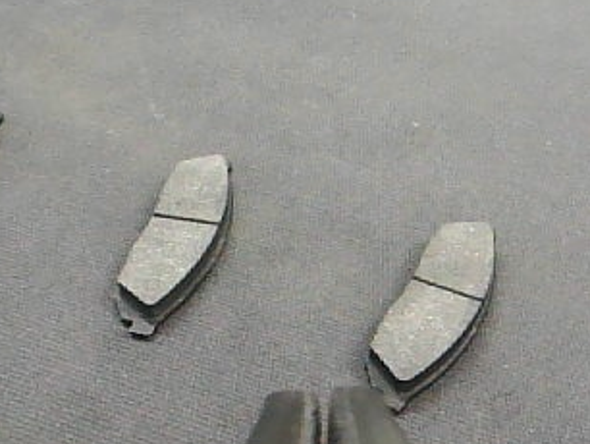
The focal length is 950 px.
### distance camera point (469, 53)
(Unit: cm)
Point (469, 53) sits 56.2 centimetres from the camera.

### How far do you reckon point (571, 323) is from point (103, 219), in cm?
The vector from point (571, 323) to point (103, 219) has a length of 22.1 centimetres.

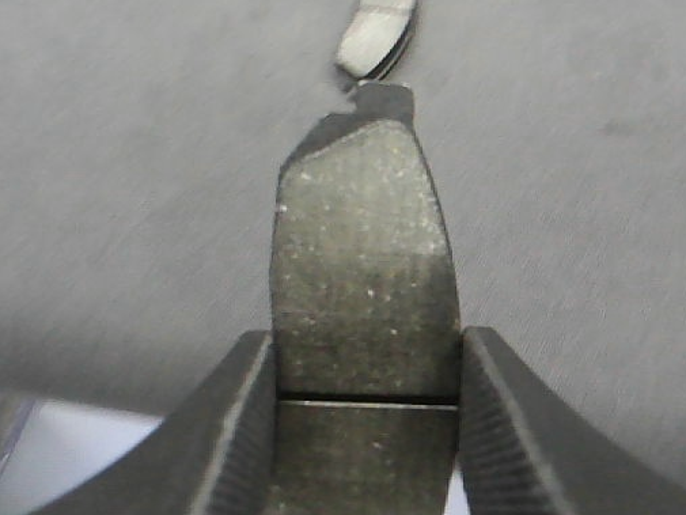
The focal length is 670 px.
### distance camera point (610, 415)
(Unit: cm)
Point (610, 415) sits 28.6 centimetres from the camera.

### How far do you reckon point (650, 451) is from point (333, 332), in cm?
The vector from point (650, 451) to point (333, 332) has a length of 21.4 centimetres.

